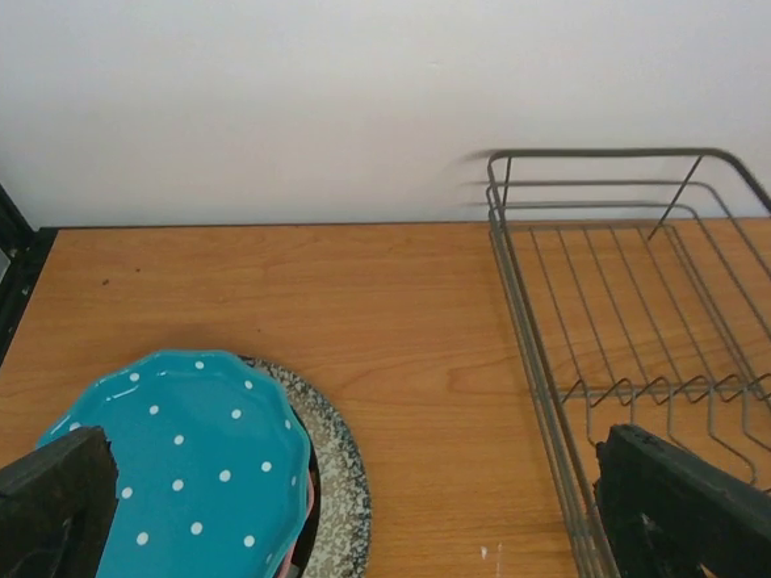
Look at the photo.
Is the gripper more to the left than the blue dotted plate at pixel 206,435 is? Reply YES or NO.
NO
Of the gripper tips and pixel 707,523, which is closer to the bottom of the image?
Pixel 707,523.
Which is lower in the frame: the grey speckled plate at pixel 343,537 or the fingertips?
The grey speckled plate at pixel 343,537.
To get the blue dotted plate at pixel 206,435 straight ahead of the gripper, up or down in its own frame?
Down.
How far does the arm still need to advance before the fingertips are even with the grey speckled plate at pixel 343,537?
Approximately 18.7 centimeters.
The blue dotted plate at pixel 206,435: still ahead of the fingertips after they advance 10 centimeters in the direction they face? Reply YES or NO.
YES
